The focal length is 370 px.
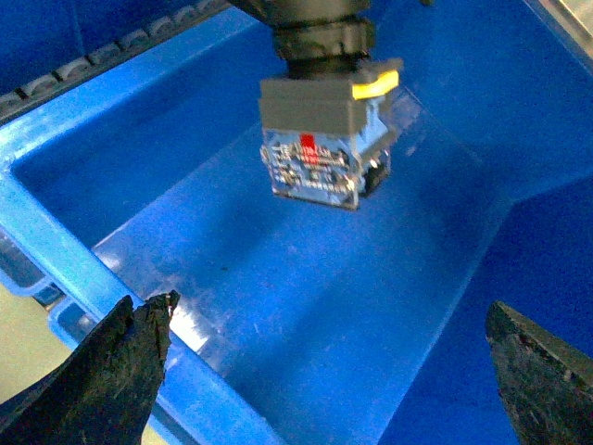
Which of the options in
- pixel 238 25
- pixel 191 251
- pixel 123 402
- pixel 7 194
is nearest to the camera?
pixel 123 402

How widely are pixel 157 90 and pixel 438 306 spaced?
0.35 meters

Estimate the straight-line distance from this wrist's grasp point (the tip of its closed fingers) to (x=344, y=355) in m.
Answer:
0.26

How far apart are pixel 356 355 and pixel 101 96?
0.958ft

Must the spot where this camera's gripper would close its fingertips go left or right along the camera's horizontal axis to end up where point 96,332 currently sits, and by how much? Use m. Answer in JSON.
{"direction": "left", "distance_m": 0.052}

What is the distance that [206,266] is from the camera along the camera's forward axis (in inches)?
12.67

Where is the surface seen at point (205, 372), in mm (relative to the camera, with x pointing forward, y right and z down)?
(142, -35, 56)

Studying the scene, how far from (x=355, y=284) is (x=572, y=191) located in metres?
0.28

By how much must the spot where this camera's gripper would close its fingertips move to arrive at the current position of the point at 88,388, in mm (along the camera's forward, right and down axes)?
(-31, -47, 8)

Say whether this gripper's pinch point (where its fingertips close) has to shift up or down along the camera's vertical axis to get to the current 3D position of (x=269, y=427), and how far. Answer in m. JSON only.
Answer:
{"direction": "down", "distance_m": 0.058}

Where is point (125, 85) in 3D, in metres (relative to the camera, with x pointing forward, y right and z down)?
(0.176, -0.082, -0.068)

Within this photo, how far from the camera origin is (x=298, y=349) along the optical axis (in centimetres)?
32.8

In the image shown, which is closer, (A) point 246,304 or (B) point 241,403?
(B) point 241,403

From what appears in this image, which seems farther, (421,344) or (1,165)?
(421,344)

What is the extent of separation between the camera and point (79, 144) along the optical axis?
0.17 m

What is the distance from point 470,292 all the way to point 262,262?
24.2 cm

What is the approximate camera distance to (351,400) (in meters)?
0.33

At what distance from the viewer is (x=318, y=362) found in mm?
330

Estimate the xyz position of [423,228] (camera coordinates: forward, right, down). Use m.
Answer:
(0.426, 0.147, 0.002)

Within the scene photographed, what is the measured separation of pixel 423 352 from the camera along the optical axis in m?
0.38

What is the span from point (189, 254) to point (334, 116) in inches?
8.74

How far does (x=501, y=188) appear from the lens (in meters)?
0.49

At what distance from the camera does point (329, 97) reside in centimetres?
13.3

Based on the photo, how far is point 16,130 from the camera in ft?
0.49

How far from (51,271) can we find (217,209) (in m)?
0.21

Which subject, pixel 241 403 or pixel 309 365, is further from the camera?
pixel 309 365

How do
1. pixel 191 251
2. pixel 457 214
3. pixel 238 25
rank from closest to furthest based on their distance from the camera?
1. pixel 238 25
2. pixel 191 251
3. pixel 457 214
